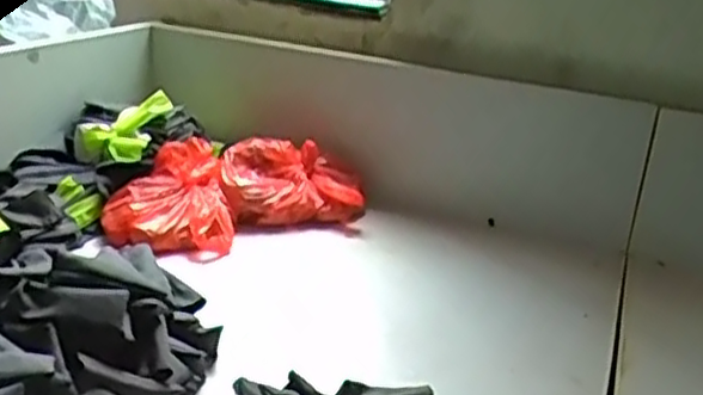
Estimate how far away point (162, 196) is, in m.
1.11
